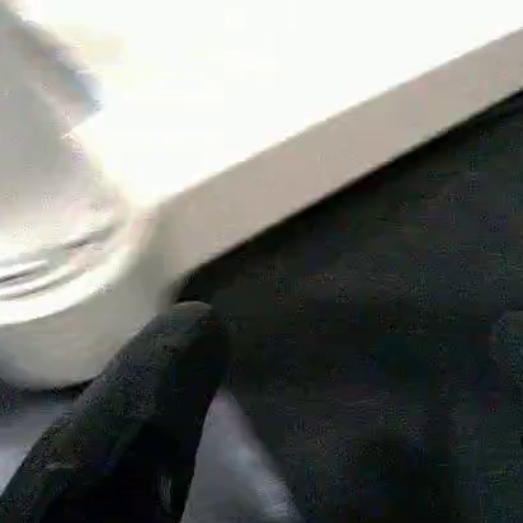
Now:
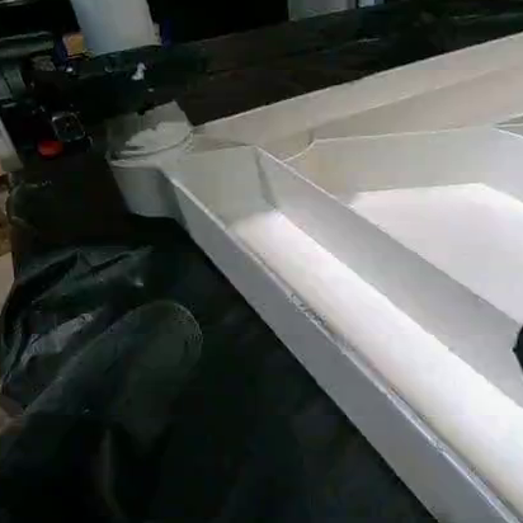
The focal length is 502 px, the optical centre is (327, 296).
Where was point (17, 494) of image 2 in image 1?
on the gripper
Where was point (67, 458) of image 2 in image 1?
on the gripper
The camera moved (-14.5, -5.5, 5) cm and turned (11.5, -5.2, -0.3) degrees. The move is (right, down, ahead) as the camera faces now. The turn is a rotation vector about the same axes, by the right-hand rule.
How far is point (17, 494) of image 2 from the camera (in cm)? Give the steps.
Same point in image 1: it moves with the camera, so can't triangulate
Depth by eye ≈ 5.7 cm
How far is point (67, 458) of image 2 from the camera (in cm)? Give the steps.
Same point in image 1: it moves with the camera, so can't triangulate
Depth by eye ≈ 6.2 cm
